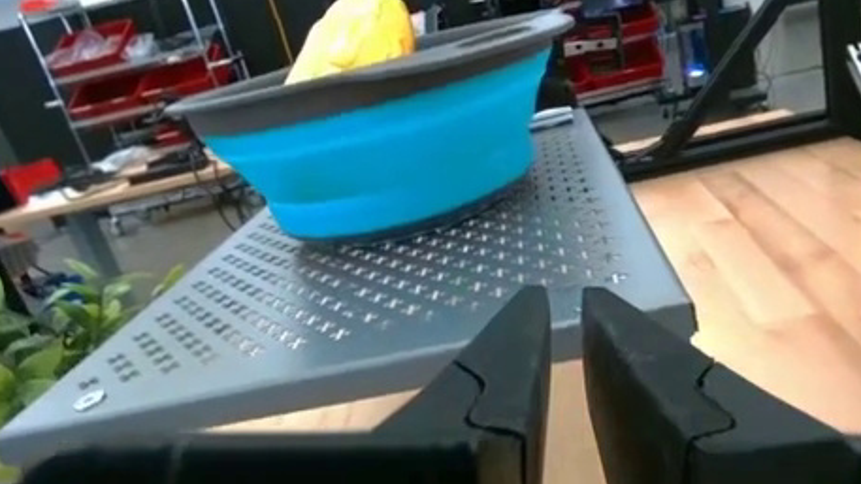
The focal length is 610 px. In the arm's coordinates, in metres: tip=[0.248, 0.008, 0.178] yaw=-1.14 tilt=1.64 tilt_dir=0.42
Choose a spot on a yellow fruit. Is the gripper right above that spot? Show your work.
Yellow fruit: pixel (362, 34)
Spot straight below the gripper: below the image
Offset right in the image ≈ -0.068 m
Offset up in the image ≈ 0.192 m
Image right, in the arm's axes = (cos(yaw), sin(yaw)) = (cos(-1.14), sin(-1.14)) = (0.418, -0.909)
Image up, in the arm's axes = (-sin(yaw), cos(yaw)) = (0.909, 0.418)
Move = offset right × image right + offset up × image up = -0.068 × (0.418, -0.909) + 0.192 × (0.909, 0.418) = (0.146, 0.142) m
New position = tip + move = (0.248, 0.008) + (0.146, 0.142) = (0.394, 0.150) m
Distance to move = √(0.146² + 0.142²) = 0.204 m
Lined up (within 0.02 m)? 0.204 ≥ 0.02, so no
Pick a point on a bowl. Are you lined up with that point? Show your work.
Bowl: pixel (379, 149)
Spot straight below the gripper: below the image
Offset right in the image ≈ -0.061 m
Offset up in the image ≈ 0.141 m
Image right, in the arm's axes = (cos(yaw), sin(yaw)) = (cos(-1.14), sin(-1.14)) = (0.418, -0.909)
Image up, in the arm's axes = (-sin(yaw), cos(yaw)) = (0.909, 0.418)
Move = offset right × image right + offset up × image up = -0.061 × (0.418, -0.909) + 0.141 × (0.909, 0.418) = (0.103, 0.114) m
New position = tip + move = (0.248, 0.008) + (0.103, 0.114) = (0.351, 0.122) m
Distance to move = √(0.103² + 0.114²) = 0.154 m
Lined up (within 0.02 m)? 0.154 ≥ 0.02, so no
